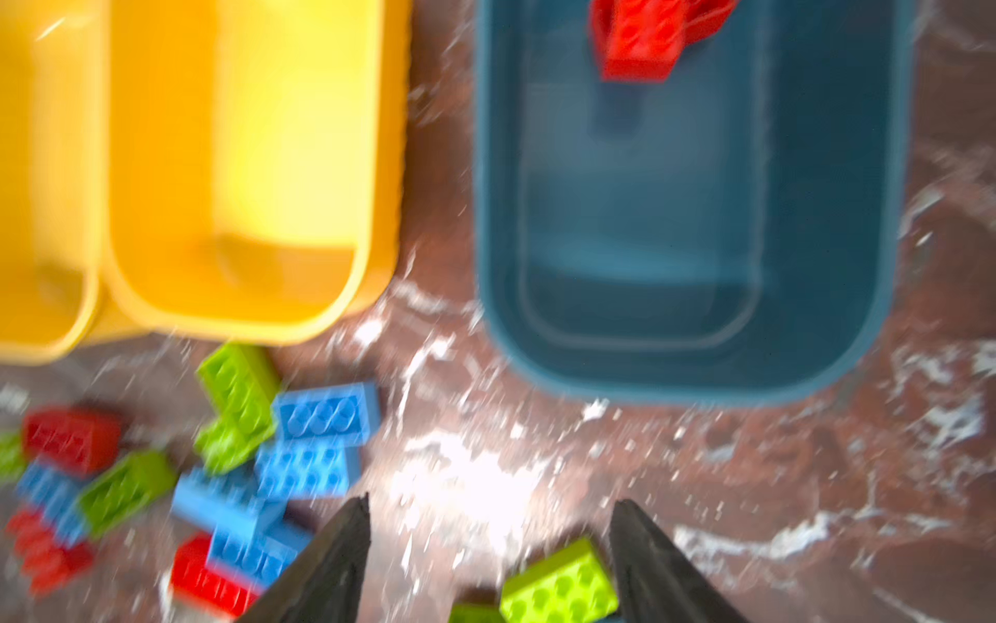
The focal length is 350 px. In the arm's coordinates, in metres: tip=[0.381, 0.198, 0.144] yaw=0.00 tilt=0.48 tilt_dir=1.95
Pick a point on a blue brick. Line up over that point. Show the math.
Blue brick: at (219, 502)
Going straight down, the gripper lands at: (521, 391)
Gap right in the picture ≈ -0.200 m
Gap up in the picture ≈ -0.071 m
Picture right, in the arm's axes = (cos(yaw), sin(yaw)) = (cos(0.00), sin(0.00)) = (1.000, 0.000)
Picture up, in the arm's axes = (-sin(yaw), cos(yaw)) = (0.000, 1.000)
Move = gap right * picture right + gap up * picture up = -0.200 * (1.000, 0.000) + (-0.071) * (0.000, 1.000) = (-0.200, -0.071) m
Goal = tip + move = (0.381, 0.198) + (-0.200, -0.071) = (0.181, 0.127) m
Distance to move = sqrt((-0.200)^2 + (-0.071)^2) = 0.212 m
Lined up before moving (within 0.02 m)? 0.212 >= 0.02, so no
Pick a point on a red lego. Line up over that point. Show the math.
Red lego: at (74, 446)
Going straight down, the gripper lands at: (521, 391)
Gap right in the picture ≈ -0.340 m
Gap up in the picture ≈ -0.047 m
Picture right, in the arm's axes = (cos(yaw), sin(yaw)) = (cos(0.00), sin(0.00)) = (1.000, 0.000)
Picture up, in the arm's axes = (-sin(yaw), cos(yaw)) = (0.000, 1.000)
Move = gap right * picture right + gap up * picture up = -0.340 * (1.000, 0.000) + (-0.047) * (0.000, 1.000) = (-0.340, -0.047) m
Goal = tip + move = (0.381, 0.198) + (-0.340, -0.047) = (0.041, 0.151) m
Distance to move = sqrt((-0.340)^2 + (-0.047)^2) = 0.343 m
Lined up before moving (within 0.02 m)? 0.343 >= 0.02, so no
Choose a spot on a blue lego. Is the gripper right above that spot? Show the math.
Blue lego: at (250, 561)
Going straight down, the gripper lands at: (521, 391)
Gap right in the picture ≈ -0.187 m
Gap up in the picture ≈ -0.114 m
Picture right, in the arm's axes = (cos(yaw), sin(yaw)) = (cos(0.00), sin(0.00)) = (1.000, 0.000)
Picture up, in the arm's axes = (-sin(yaw), cos(yaw)) = (0.000, 1.000)
Move = gap right * picture right + gap up * picture up = -0.187 * (1.000, 0.000) + (-0.114) * (0.000, 1.000) = (-0.187, -0.114) m
Goal = tip + move = (0.381, 0.198) + (-0.187, -0.114) = (0.194, 0.084) m
Distance to move = sqrt((-0.187)^2 + (-0.114)^2) = 0.219 m
Lined up (within 0.02 m)? 0.219 >= 0.02, so no
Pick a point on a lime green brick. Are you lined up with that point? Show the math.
Lime green brick: at (140, 478)
Going straight down, the gripper lands at: (521, 391)
Gap right in the picture ≈ -0.280 m
Gap up in the picture ≈ -0.066 m
Picture right, in the arm's axes = (cos(yaw), sin(yaw)) = (cos(0.00), sin(0.00)) = (1.000, 0.000)
Picture up, in the arm's axes = (-sin(yaw), cos(yaw)) = (0.000, 1.000)
Move = gap right * picture right + gap up * picture up = -0.280 * (1.000, 0.000) + (-0.066) * (0.000, 1.000) = (-0.280, -0.066) m
Goal = tip + move = (0.381, 0.198) + (-0.280, -0.066) = (0.101, 0.132) m
Distance to move = sqrt((-0.280)^2 + (-0.066)^2) = 0.288 m
Lined up (within 0.02 m)? 0.288 >= 0.02, so no
